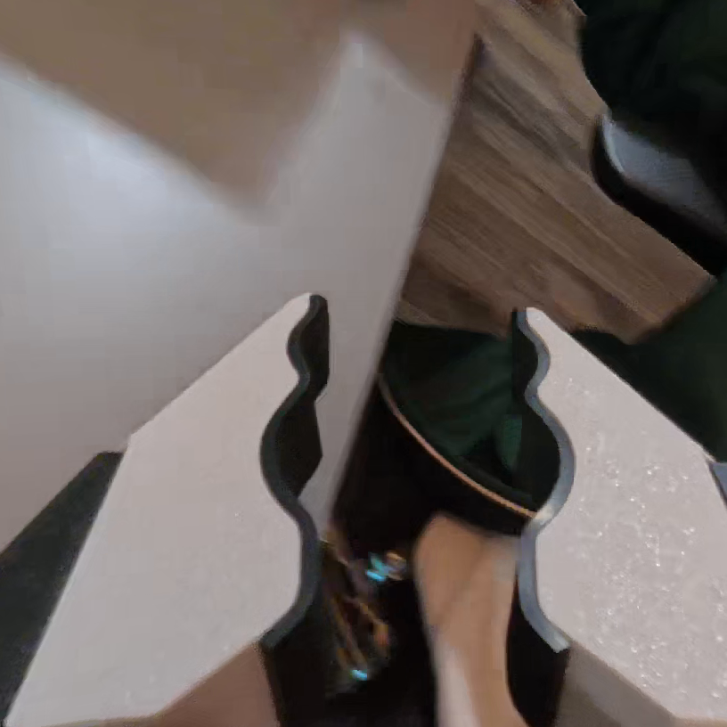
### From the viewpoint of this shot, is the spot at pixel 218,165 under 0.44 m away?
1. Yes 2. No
1.

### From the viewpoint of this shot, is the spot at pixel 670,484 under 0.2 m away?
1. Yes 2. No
1.

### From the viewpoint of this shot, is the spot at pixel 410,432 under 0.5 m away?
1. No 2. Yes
2.

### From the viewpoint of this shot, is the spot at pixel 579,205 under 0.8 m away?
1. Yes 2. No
2.

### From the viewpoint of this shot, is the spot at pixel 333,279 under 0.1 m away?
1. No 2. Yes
1.

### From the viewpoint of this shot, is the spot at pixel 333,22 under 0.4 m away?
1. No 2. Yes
2.

